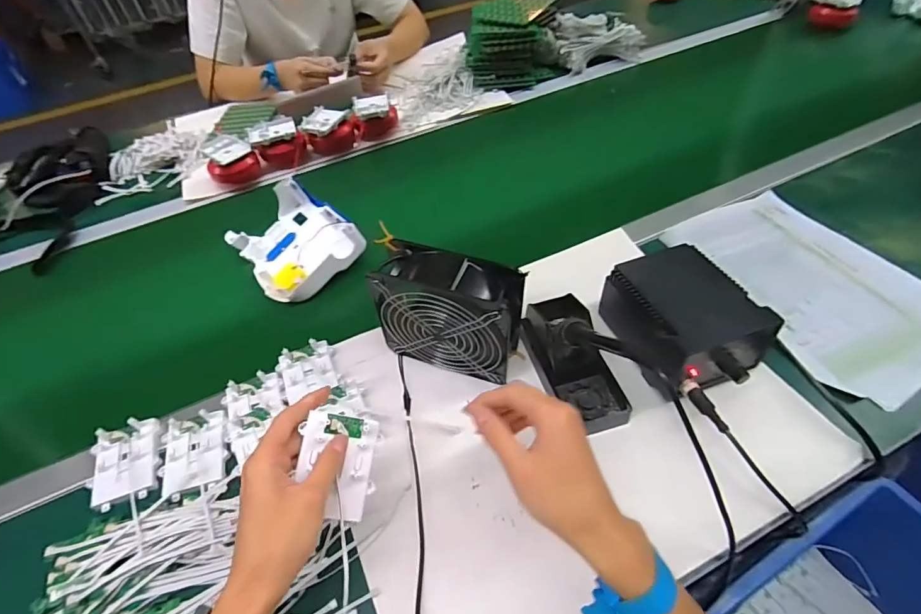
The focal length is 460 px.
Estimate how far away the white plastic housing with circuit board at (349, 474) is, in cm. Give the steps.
Edge pixels: (343, 413), (325, 519)
Real size: about 8.8 cm
Apparent size = sqrt((343 - 325)^2 + (519 - 413)^2) = 108 px
Distance from the camera = focal length * real size / apparent size = 460 * 8.8 / 108 = 37.5 cm
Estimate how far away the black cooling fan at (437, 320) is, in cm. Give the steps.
Edge pixels: (367, 283), (519, 327)
Real size: about 17.4 cm
Apparent size = sqrt((519 - 367)^2 + (327 - 283)^2) = 158 px
Distance from the camera = focal length * real size / apparent size = 460 * 17.4 / 158 = 50.7 cm
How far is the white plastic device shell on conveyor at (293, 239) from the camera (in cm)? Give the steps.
Edge pixels: (265, 295), (346, 218)
Real size: about 16.4 cm
Apparent size = sqrt((346 - 265)^2 + (295 - 218)^2) = 112 px
Distance from the camera = focal length * real size / apparent size = 460 * 16.4 / 112 = 67.4 cm
